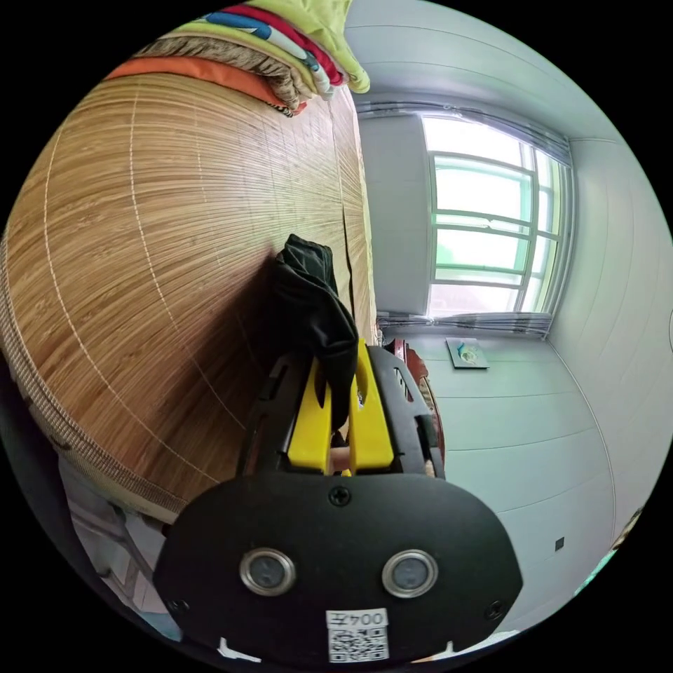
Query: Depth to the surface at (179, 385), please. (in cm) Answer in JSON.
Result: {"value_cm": 18.0}
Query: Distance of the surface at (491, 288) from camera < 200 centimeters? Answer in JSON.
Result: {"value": false}
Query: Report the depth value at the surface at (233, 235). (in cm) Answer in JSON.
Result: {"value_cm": 24.7}
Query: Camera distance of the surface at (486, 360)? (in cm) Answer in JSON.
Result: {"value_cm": 306.7}
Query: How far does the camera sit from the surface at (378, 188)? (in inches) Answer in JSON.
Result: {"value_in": 99.0}
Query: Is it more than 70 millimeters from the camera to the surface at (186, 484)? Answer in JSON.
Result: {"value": true}
